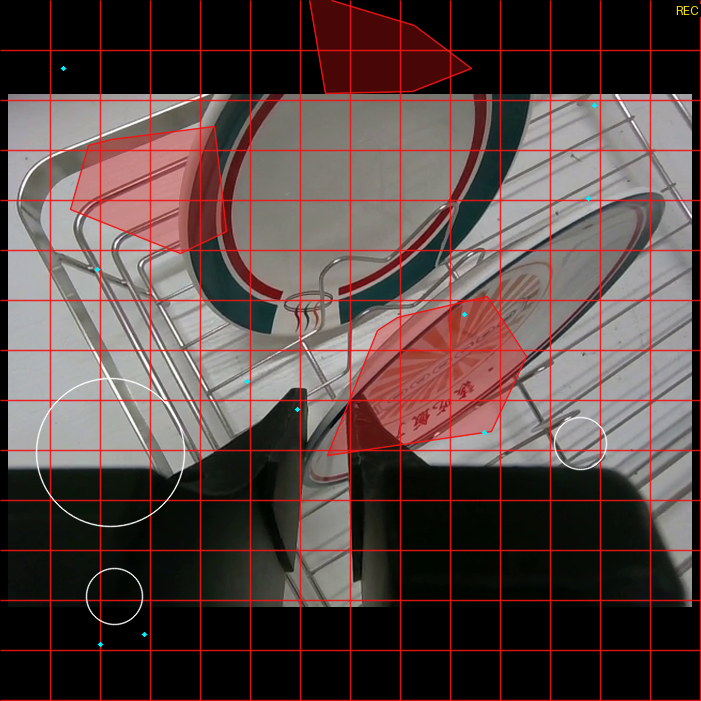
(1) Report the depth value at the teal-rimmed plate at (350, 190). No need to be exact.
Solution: Close to 196 millimetres.
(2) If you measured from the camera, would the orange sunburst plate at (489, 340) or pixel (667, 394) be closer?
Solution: The orange sunburst plate at (489, 340) is the nearer one.
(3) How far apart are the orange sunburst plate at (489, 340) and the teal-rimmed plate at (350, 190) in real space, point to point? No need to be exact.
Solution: Close to 96 millimetres.
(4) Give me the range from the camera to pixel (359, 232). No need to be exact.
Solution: About 223 millimetres.
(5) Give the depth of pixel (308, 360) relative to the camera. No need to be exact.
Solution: Depth: 279 millimetres.
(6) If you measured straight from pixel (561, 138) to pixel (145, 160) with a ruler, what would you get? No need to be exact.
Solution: It's about 315 millimetres.
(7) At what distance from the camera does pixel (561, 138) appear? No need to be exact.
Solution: Close to 332 millimetres.
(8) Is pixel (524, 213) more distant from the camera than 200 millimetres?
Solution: yes
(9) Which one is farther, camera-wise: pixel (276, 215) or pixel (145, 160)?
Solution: Pixel (145, 160) is farther.
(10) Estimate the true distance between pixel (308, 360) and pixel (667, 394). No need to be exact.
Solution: ~273 millimetres
